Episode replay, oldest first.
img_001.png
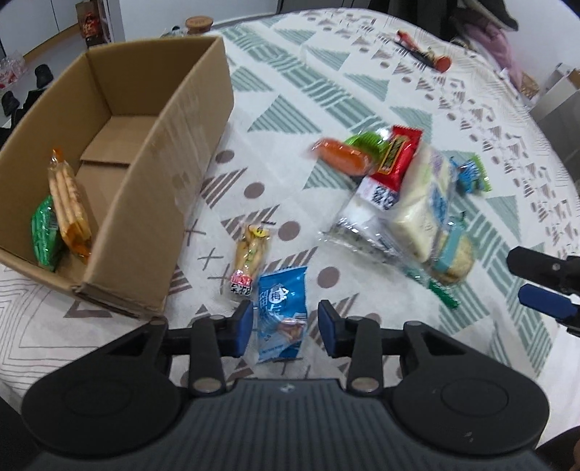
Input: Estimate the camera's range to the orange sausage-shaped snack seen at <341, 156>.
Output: 24.1 cm
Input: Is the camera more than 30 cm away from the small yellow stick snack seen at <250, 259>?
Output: nope
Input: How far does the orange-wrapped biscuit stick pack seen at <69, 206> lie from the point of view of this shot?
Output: 15.6 cm
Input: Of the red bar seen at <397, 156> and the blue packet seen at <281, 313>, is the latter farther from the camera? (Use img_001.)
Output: nope
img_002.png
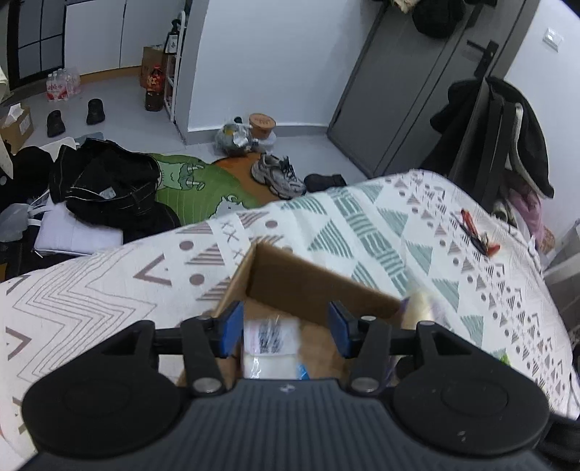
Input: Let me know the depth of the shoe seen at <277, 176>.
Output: 111.0 cm
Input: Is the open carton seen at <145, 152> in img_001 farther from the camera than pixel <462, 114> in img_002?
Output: nope
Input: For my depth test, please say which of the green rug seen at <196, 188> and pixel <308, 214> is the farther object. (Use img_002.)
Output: the green rug seen at <196, 188>
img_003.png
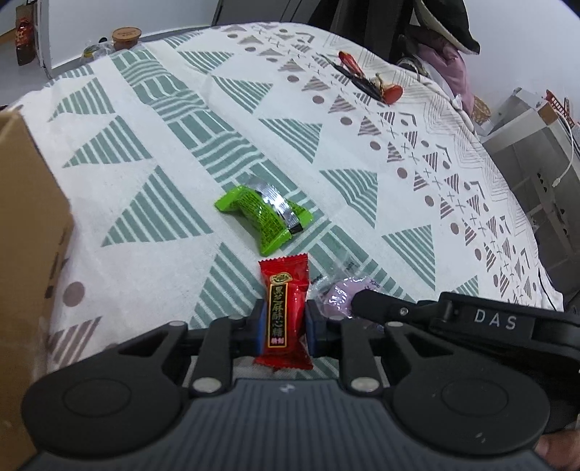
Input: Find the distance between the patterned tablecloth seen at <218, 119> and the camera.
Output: 23.7 cm
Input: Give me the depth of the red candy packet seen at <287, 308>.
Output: 13.7 cm
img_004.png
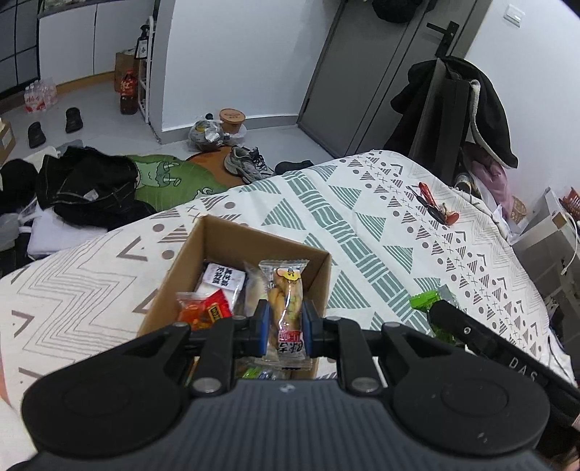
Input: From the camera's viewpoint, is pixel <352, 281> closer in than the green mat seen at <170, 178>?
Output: yep
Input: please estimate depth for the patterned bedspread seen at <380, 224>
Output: 52.0 cm
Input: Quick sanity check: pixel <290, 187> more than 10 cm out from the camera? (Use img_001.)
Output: yep
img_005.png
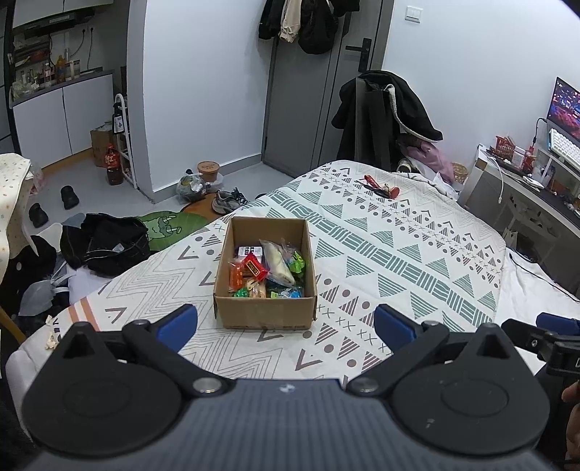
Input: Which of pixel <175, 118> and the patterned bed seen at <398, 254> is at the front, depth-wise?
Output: the patterned bed seen at <398, 254>
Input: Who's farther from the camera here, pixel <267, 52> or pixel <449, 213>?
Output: pixel <267, 52>
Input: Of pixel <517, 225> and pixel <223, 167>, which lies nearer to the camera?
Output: pixel <517, 225>
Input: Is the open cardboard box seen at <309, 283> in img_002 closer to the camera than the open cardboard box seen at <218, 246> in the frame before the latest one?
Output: yep
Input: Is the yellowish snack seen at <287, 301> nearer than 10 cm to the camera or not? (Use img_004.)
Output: nope
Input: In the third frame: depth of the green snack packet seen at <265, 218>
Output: 18.2 cm
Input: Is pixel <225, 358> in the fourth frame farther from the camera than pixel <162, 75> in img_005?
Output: nope
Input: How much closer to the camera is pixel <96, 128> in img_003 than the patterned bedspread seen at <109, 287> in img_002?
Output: 7.0 cm
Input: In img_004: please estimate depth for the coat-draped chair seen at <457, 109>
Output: 62.1 cm
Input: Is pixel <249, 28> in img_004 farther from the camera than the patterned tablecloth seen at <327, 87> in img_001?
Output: yep
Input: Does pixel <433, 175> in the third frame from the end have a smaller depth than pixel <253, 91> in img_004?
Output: yep
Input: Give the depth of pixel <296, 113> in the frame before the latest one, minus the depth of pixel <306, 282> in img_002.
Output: 142.7 cm
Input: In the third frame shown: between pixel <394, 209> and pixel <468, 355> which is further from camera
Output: pixel <394, 209>
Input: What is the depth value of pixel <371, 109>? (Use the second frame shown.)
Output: 137.9 cm
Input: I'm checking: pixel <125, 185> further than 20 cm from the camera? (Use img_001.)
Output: nope
